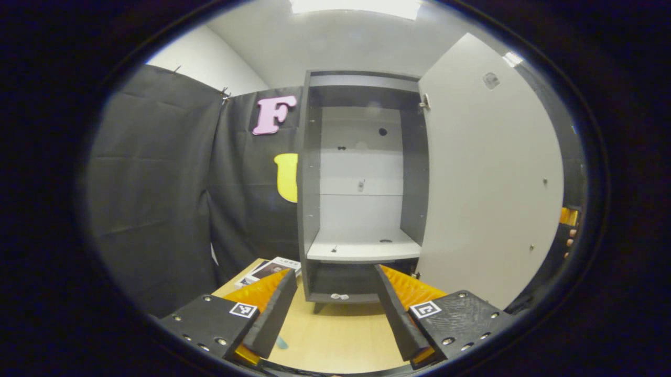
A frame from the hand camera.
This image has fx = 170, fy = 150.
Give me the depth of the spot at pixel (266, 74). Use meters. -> approximately 2.080 m
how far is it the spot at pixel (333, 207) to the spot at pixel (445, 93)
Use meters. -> approximately 0.629 m
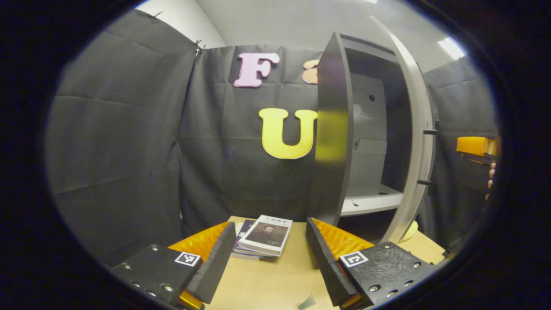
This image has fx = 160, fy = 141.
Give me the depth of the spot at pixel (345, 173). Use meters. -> approximately 0.353 m
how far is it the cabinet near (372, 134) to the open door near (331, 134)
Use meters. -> approximately 0.325 m
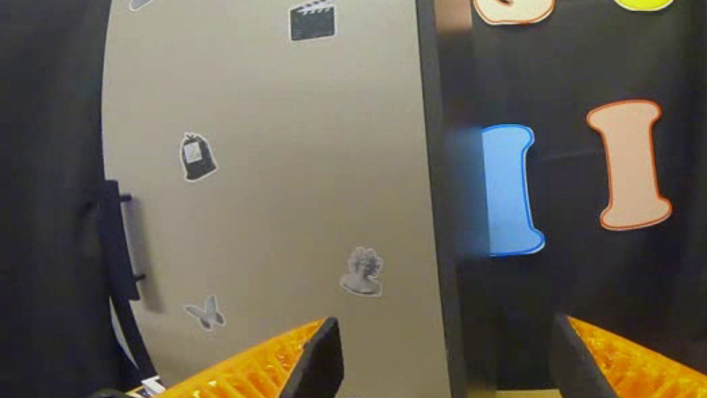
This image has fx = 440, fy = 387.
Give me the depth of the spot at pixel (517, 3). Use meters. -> approximately 0.828 m
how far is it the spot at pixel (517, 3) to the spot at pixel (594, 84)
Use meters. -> approximately 0.277 m
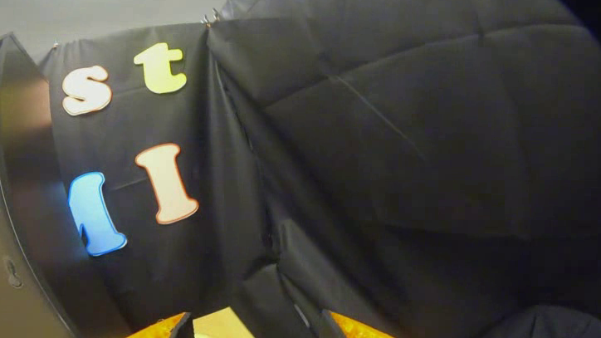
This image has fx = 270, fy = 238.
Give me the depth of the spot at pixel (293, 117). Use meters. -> approximately 0.719 m
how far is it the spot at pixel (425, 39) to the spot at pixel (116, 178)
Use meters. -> approximately 0.971 m
